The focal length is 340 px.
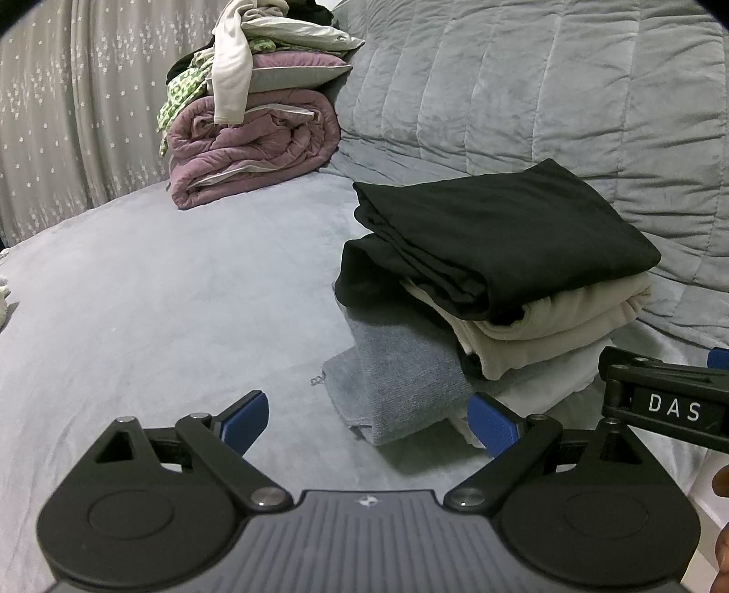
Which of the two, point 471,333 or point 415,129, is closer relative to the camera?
point 471,333

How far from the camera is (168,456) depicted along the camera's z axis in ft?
0.259

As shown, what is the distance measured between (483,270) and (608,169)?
1.182ft

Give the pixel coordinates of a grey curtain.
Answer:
(68, 114)

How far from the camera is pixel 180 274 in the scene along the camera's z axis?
1.623ft

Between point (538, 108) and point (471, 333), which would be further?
point (538, 108)

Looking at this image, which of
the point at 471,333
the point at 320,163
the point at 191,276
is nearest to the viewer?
the point at 471,333

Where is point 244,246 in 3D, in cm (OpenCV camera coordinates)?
(-21.4, -11.9, 55.8)

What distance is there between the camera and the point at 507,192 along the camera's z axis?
231mm

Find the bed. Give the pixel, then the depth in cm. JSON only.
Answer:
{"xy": [159, 297], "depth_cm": 44.4}

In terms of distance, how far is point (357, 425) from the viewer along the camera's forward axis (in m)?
0.236

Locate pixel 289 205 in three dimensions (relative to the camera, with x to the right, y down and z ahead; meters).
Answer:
(-0.171, -0.239, 0.711)

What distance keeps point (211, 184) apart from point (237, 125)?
18.3 cm

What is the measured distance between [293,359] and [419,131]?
1.824 feet

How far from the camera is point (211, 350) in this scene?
0.345 meters

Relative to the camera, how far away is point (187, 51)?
1.597 meters

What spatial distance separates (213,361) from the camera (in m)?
0.330

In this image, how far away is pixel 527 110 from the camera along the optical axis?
402 mm

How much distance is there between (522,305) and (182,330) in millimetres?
378
